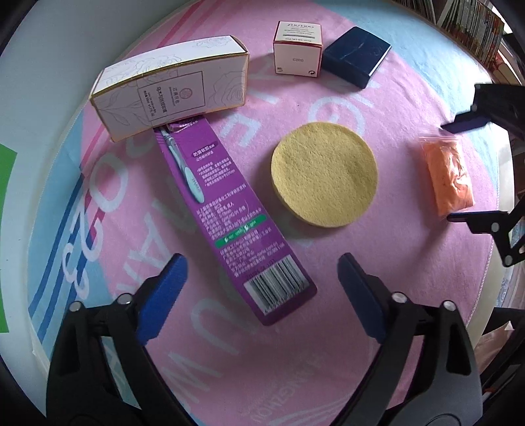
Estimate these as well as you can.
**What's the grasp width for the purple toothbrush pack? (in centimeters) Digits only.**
4

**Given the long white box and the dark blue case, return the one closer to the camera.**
long white box

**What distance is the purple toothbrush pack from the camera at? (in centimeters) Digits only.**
13

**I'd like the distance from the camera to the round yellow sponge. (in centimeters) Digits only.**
13

